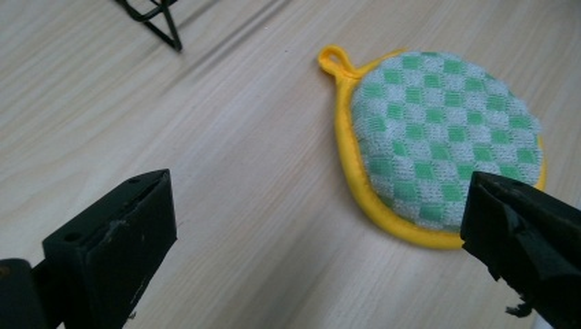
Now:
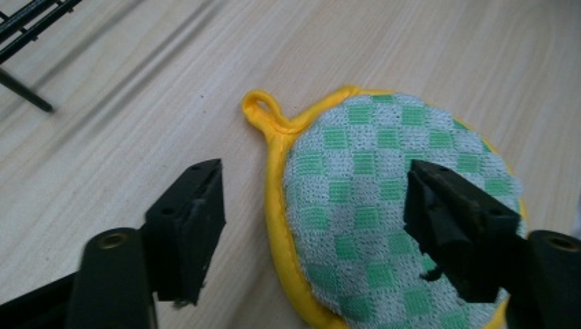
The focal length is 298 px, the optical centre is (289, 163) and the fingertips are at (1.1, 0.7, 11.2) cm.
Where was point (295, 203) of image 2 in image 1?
[361, 117]
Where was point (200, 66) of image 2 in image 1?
[285, 30]
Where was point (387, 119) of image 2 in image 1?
[432, 67]
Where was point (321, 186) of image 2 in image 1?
[381, 104]
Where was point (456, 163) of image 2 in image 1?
[486, 102]
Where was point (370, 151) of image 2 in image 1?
[418, 88]
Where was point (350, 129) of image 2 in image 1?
[403, 71]
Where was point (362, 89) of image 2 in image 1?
[413, 51]
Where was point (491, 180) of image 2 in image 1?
[514, 118]
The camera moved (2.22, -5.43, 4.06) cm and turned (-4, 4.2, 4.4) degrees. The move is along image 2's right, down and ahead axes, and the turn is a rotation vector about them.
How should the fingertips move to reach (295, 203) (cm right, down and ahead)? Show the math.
Match in image 1: (361, 117)
Lens distortion: small
With the camera's turn undone = (361, 117) rotated by (4, -4.2, -4.4) degrees = (335, 92)
Disparity in y = 92 - 203 = -111 px
Pixels from centre = 92 - 163 = -71 px
Depth = (focal length × move down - pixels from centre × move ahead) / disparity = (298 × (-5.43) - (-71) × 4.06) / (-111) = (-1618.14 - (-288.26)) / (-111) = -1329.88 / (-111) = 12.0 cm
Right of the camera = (x - centre x) × depth / focal length = (295 - 289) × 12.0 / 298 = 0.2 cm
Down from the camera = (y - centre y) × depth / focal length = (203 - 163) × 12.0 / 298 = 1.6 cm
Offset = (right, down, depth) - fingertips = (0.2, 1.6, 12.0) - (1.1, 0.7, 11.2) = (-0.9, 0.9, 0.8) cm
Between the fingers? maybe
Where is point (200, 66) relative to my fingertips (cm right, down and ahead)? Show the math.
Match in image 1: (285, 30)
Lens distortion: small
With the camera's turn undone = (285, 30) rotated by (4, -4.2, -4.4) degrees = (251, 5)
Disparity in y = 5 - 66 = -61 px
Pixels from centre = 5 - 163 = -158 px
Depth = (focal length × move down - pixels from centre × move ahead) / disparity = (298 × (-5.43) - (-158) × 4.06) / (-61) = (-1618.14 - (-641.48)) / (-61) = -976.66 / (-61) = 16.0 cm
Right of the camera = (x - centre x) × depth / focal length = (200 - 289) × 16.0 / 298 = -4.8 cm
Down from the camera = (y - centre y) × depth / focal length = (66 - 163) × 16.0 / 298 = -5.2 cm
Offset = (right, down, depth) - fingertips = (-4.8, -5.2, 16.0) - (1.1, 0.7, 11.2) = (-5.9, -5.9, 4.8) cm
Between the fingers? no
